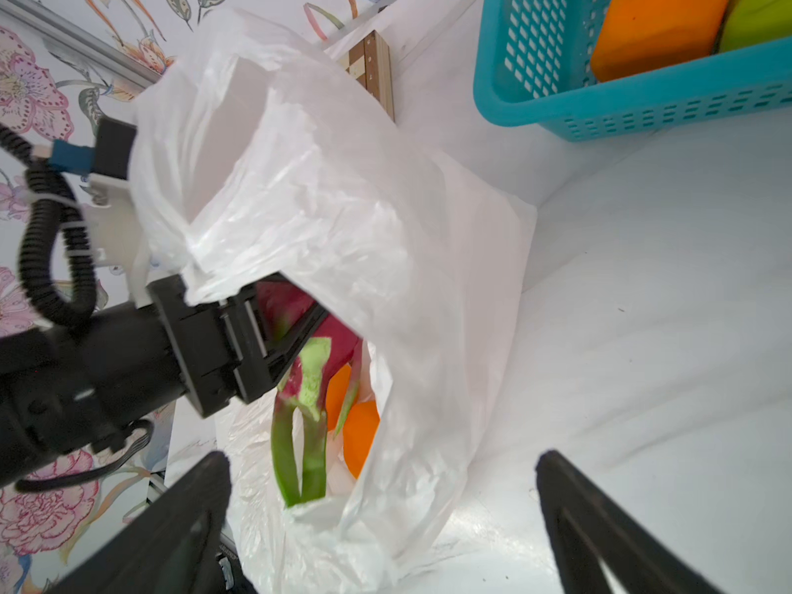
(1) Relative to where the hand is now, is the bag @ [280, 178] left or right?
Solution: Left.
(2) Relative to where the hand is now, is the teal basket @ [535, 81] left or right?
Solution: Right.
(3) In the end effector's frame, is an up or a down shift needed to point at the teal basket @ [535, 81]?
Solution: Up.
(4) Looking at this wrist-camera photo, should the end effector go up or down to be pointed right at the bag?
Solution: Up.
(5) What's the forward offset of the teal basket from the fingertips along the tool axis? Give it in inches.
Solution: 9 in.
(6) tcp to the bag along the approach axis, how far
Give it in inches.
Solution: 2 in.
